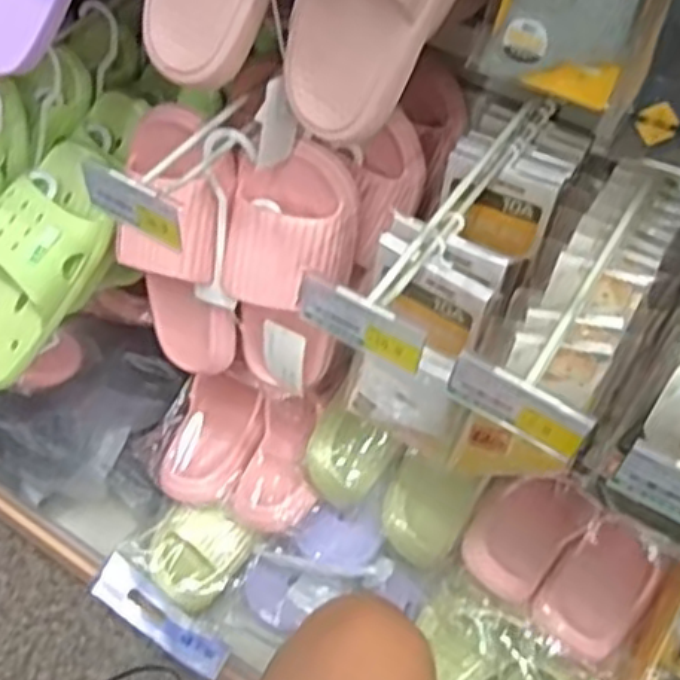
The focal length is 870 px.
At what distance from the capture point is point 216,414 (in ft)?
3.188

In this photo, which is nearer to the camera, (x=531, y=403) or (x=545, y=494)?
(x=531, y=403)

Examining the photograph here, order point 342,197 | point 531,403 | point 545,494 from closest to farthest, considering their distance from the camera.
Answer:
point 531,403 < point 342,197 < point 545,494

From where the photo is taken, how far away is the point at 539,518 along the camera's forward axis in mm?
985

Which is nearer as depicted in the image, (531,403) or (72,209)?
(531,403)

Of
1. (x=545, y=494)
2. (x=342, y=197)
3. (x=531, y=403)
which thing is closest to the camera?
(x=531, y=403)

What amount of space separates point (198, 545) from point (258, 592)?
84mm

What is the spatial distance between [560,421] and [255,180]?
33.3 centimetres

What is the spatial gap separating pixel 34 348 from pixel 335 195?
0.316 m

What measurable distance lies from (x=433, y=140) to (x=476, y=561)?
432 millimetres

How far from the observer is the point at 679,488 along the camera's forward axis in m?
0.468

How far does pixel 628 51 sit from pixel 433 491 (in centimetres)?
51.3

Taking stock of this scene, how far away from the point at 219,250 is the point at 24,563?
628mm

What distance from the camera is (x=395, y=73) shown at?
534 millimetres

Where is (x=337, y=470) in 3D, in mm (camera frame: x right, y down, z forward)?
(-5, 134, 899)

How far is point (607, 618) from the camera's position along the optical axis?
0.933 m

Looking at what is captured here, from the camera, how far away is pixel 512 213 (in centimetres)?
72.3

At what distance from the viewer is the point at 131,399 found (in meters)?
0.976

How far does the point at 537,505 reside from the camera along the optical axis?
99.2 cm

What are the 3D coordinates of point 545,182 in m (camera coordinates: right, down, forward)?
(0.160, -0.125, 0.695)

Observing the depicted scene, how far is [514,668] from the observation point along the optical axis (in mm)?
909

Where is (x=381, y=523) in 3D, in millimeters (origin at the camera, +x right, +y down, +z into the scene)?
(41, 191, 915)

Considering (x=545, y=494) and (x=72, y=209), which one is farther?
(x=545, y=494)
